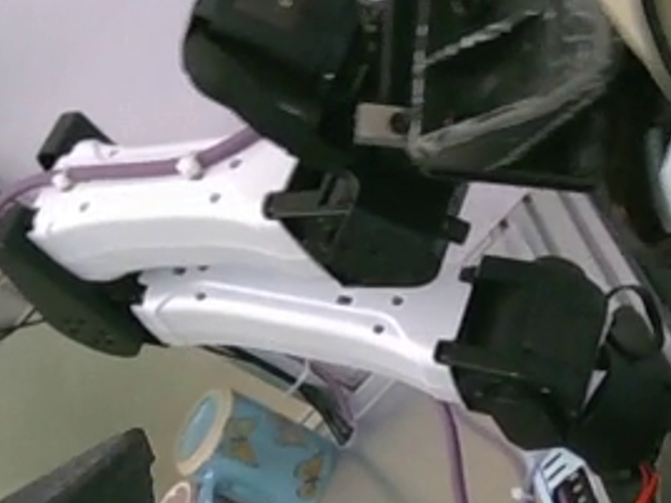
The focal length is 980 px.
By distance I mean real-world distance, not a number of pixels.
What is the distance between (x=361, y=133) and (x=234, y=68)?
0.088 meters

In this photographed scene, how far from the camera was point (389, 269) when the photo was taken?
1.320 feet

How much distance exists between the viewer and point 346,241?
0.393 metres

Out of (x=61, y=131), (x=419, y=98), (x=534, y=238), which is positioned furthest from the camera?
(x=534, y=238)

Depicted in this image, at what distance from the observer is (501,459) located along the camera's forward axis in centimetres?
68.1

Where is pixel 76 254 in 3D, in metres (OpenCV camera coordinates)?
(-0.136, 0.002, 0.529)

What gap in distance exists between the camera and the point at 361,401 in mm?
907

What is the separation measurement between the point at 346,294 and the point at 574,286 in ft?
0.395

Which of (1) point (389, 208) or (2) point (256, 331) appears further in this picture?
(2) point (256, 331)

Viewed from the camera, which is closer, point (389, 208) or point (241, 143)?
point (389, 208)

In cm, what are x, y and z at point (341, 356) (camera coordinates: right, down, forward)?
(0.4, 5.8, 53.7)

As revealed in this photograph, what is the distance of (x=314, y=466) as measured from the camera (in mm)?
882

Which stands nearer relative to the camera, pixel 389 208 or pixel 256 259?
pixel 389 208

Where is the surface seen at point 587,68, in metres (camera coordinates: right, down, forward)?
(0.049, -0.035, 0.190)

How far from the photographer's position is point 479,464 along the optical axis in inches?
27.60

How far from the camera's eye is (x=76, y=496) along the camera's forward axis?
0.116m

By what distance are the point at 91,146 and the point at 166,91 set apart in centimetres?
22.0

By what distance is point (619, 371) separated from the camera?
528 mm

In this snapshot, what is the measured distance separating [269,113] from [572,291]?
229 mm

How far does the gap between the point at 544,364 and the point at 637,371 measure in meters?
0.084

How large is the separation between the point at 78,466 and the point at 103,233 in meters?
0.395

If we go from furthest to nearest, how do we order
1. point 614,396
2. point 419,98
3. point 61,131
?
point 61,131 → point 614,396 → point 419,98

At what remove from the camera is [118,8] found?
0.721 meters
